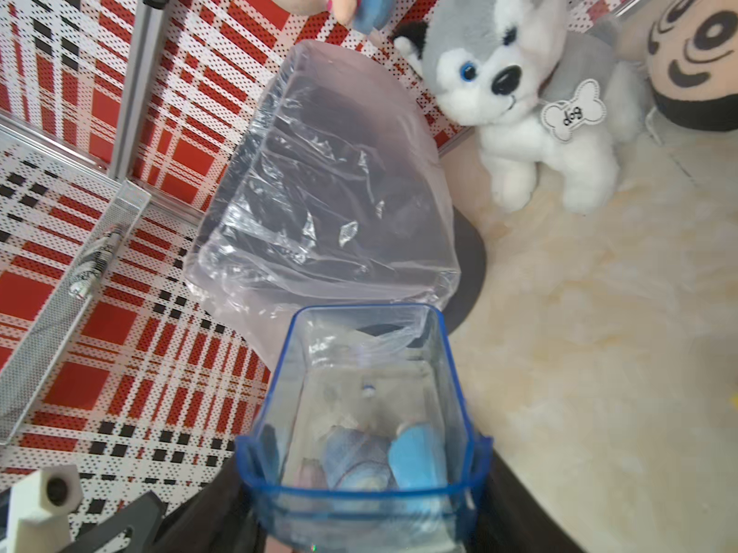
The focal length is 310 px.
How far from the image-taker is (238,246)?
223mm

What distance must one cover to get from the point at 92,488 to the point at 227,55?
718mm

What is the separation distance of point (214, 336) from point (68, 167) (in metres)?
0.463

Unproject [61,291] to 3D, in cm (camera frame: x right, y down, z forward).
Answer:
(-54.1, 2.5, 52.7)

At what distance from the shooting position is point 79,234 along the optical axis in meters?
0.626

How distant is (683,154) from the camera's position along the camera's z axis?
0.281 m

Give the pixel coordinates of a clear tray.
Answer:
(363, 407)

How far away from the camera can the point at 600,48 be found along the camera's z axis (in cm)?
28.3

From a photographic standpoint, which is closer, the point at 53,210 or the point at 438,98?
the point at 438,98

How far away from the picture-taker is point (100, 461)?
54.1 centimetres

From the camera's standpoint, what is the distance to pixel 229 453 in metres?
0.687

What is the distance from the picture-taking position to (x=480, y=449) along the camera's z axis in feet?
0.266

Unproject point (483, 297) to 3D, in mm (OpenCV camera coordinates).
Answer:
(137, 23, 379)

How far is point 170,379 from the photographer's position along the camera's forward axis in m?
0.654

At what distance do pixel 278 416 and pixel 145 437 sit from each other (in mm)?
695

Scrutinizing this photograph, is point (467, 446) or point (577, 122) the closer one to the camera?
point (467, 446)

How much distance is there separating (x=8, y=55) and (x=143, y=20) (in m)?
0.312

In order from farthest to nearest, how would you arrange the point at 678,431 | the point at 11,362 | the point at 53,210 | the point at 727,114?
the point at 53,210 → the point at 11,362 → the point at 727,114 → the point at 678,431
